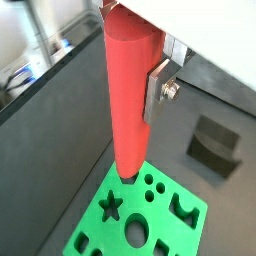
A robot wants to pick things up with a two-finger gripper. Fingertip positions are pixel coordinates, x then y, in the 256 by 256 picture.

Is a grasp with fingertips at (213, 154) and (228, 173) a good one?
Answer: No

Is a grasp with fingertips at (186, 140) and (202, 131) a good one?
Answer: No

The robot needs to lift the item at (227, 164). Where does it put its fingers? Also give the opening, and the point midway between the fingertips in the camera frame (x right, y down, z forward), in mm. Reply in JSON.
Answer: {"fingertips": [[217, 173], [222, 153]], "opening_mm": 53, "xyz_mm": [253, 69, 412]}

